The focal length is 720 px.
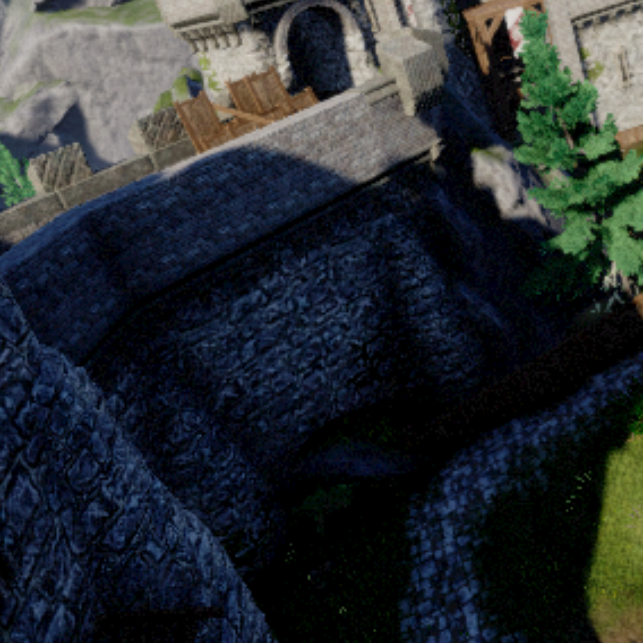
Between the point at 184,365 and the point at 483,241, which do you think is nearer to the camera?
the point at 184,365

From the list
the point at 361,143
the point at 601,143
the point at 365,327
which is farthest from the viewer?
the point at 365,327

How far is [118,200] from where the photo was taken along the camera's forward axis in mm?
18691

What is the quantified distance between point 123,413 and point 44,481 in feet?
23.3

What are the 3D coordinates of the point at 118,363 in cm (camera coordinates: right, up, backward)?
(-470, -78, -1950)

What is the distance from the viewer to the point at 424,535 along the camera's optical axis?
2033 centimetres

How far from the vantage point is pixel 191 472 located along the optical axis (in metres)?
20.7

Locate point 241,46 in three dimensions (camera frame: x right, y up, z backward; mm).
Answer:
(-2720, 9464, -24488)

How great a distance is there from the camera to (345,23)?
83.5ft

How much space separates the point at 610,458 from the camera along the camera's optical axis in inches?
717

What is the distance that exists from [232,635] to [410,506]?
25.5 feet

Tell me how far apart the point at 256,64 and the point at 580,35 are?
21569 mm

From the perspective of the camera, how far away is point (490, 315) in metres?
24.0

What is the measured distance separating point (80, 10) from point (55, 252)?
75.2 m

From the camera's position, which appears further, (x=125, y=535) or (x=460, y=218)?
(x=460, y=218)

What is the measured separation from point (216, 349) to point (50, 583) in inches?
397

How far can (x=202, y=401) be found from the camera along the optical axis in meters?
21.4

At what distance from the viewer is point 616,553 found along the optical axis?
16994 mm

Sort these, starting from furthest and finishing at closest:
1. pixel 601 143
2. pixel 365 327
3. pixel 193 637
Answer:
pixel 365 327 > pixel 601 143 > pixel 193 637

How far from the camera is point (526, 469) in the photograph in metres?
20.2

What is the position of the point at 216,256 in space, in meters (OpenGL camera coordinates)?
(-2.65, 1.87, -20.25)

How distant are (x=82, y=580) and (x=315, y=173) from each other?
1206 cm

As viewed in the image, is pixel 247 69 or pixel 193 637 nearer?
pixel 193 637
